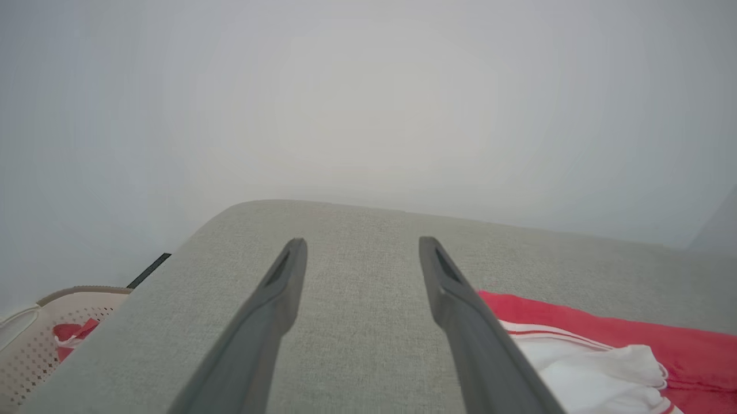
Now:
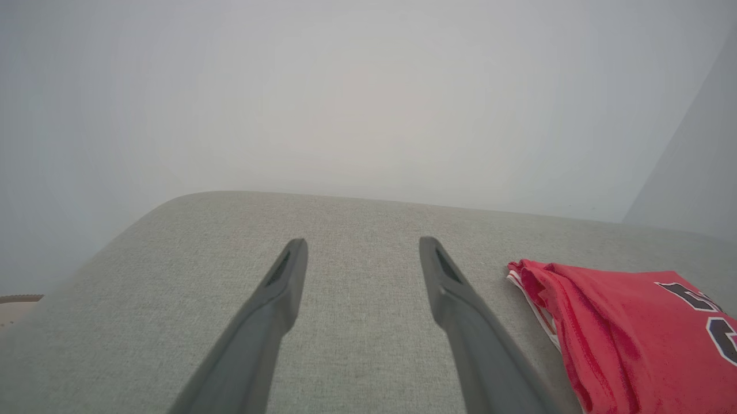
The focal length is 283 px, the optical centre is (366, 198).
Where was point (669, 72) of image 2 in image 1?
out of view
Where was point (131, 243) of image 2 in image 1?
[198, 254]
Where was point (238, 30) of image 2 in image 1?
[295, 43]
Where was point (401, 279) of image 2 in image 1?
hidden
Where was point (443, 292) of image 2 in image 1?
on the gripper
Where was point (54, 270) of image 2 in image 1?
[123, 261]
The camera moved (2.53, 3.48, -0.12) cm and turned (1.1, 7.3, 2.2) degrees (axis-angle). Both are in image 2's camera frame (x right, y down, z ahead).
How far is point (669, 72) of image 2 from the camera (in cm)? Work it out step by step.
Match in image 1: out of view, so can't triangulate
Depth: about 54.6 cm
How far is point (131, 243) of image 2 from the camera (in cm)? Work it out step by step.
Match in image 1: (198, 254)
Lens distortion: small
With the camera's turn undone = (198, 254) rotated by (-1.1, -7.3, -2.2) degrees = (147, 273)
Shift in y = 273 - 243 = 30 px
Pixels from centre = 273 - 198 = 75 px
Depth = (focal length * move down - pixels from centre * move ahead) / shift = (283 * 3.48 - 75 * (-0.12)) / 30 = (984.84 - (-9)) / 30 = 993.84 / 30 = 33.1 cm
